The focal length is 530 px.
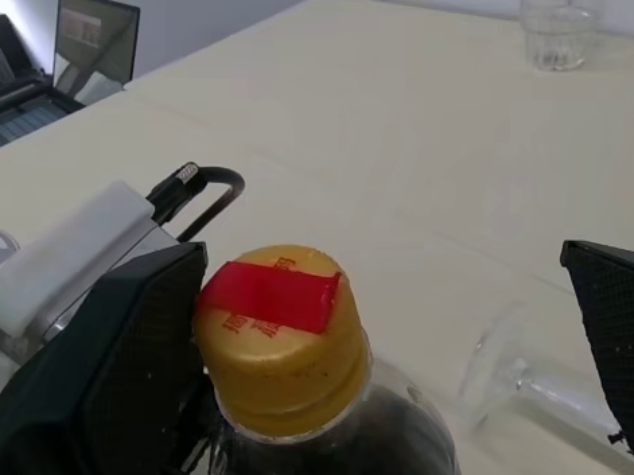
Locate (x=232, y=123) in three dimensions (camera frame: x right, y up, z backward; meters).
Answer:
(-0.091, 0.123, -0.569)

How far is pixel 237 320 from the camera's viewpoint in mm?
91

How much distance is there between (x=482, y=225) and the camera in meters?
0.382

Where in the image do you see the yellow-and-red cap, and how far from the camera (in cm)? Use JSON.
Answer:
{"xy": [284, 335], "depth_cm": 8.7}

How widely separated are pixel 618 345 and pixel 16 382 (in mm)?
85

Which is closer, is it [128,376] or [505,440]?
[128,376]

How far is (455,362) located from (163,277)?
0.256m

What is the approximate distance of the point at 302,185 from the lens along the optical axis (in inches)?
18.10

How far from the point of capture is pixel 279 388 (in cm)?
8.6

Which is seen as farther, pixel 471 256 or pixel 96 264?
pixel 471 256

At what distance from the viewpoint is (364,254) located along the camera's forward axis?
38.4 cm

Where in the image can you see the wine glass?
[540,390]

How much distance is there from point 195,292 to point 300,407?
0.086ft

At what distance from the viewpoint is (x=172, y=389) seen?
0.274 ft

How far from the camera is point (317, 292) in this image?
3.62 inches

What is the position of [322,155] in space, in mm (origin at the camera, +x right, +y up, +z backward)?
(5, 76, -489)

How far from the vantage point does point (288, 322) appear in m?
0.089

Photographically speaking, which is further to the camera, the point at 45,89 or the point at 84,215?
the point at 45,89

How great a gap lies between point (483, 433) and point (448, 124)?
30.0cm
